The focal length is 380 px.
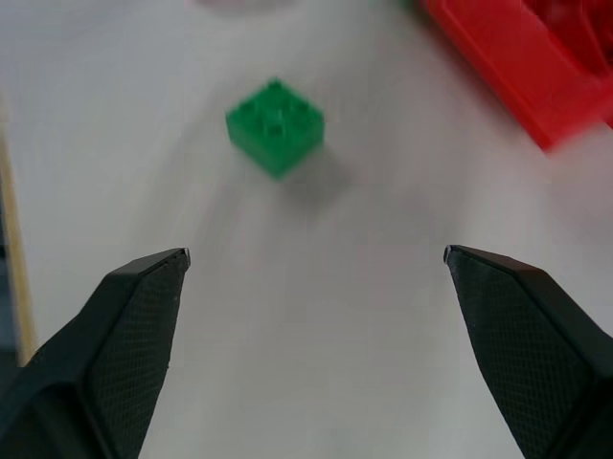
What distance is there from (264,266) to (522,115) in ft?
0.44

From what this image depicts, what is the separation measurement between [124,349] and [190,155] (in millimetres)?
134

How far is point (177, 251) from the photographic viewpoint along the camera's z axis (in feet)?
0.31

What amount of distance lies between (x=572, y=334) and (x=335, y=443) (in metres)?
0.10

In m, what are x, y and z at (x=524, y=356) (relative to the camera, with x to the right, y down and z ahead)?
(0.041, 0.024, 0.069)

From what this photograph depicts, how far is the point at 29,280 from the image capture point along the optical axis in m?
0.16

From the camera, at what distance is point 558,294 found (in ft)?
0.23

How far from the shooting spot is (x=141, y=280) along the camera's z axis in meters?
0.07

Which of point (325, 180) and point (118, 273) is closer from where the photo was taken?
point (118, 273)

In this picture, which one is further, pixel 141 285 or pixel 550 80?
pixel 550 80

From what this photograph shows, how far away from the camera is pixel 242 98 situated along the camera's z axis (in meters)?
0.20

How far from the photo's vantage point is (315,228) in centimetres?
16.9

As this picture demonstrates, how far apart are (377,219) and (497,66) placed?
8.8 centimetres

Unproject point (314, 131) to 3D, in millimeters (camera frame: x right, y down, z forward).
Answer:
(6, -43, 169)

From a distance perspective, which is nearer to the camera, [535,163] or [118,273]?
[118,273]

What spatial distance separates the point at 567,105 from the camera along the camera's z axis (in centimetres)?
15.2

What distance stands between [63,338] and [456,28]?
200mm

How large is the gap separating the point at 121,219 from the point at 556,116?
0.626 ft

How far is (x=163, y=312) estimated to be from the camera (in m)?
0.08

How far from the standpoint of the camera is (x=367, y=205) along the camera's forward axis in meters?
0.17

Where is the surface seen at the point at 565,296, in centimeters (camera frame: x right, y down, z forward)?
(4.9, 1.3, 6.9)
